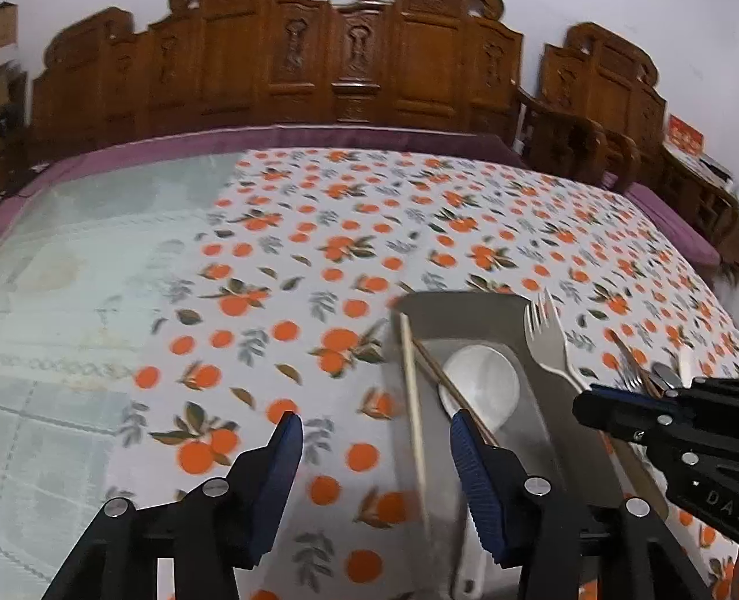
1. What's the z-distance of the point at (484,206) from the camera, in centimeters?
About 48.5 cm.
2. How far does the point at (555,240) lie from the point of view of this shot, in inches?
About 17.5 in.
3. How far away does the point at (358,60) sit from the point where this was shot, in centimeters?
About 102.5 cm.
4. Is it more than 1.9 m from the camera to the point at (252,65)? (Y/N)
N.
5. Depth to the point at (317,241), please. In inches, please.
About 15.0 in.
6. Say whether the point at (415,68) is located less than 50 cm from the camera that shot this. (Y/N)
N.
